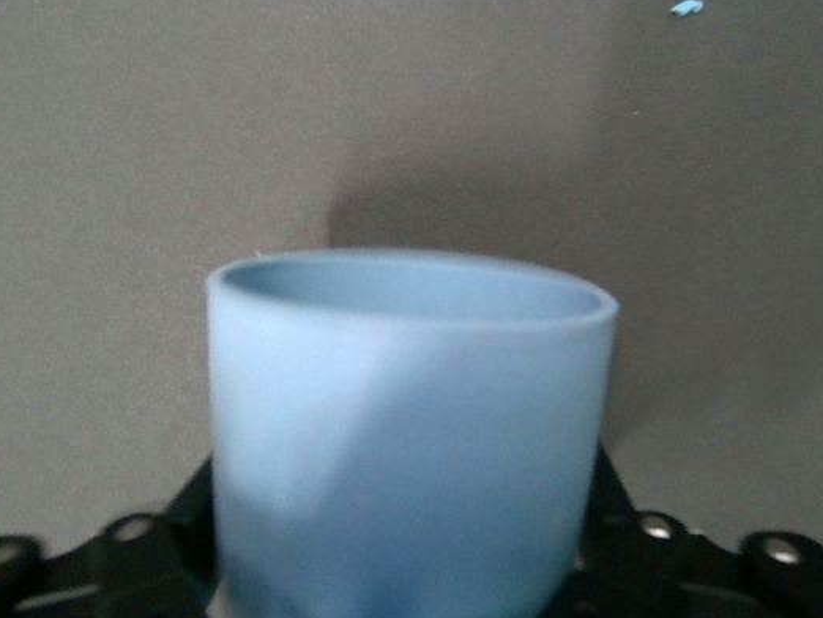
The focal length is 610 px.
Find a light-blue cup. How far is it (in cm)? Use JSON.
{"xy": [409, 394], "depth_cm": 8.5}
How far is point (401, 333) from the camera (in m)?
0.084
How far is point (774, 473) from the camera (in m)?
0.175
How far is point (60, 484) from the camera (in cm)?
17.7
